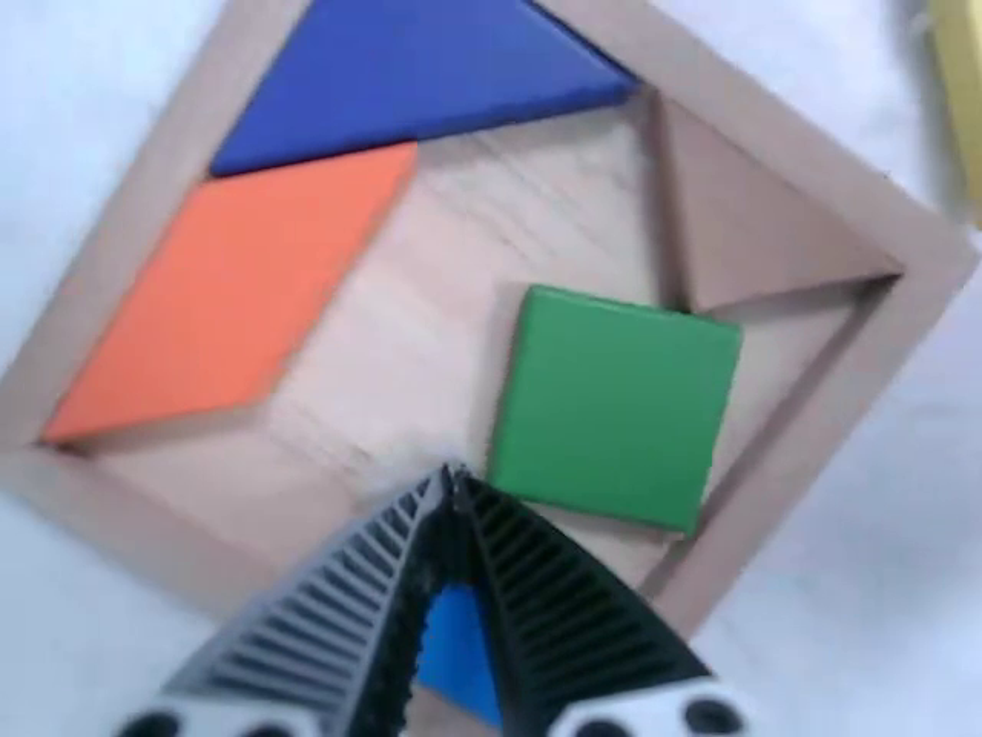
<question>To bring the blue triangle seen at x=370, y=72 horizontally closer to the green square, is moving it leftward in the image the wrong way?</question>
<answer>yes</answer>
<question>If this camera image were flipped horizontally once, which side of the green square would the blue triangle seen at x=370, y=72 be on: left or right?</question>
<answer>right</answer>
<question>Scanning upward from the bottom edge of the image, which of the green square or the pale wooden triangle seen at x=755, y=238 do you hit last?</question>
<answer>the pale wooden triangle</answer>
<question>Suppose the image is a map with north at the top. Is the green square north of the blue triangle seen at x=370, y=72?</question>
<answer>no</answer>
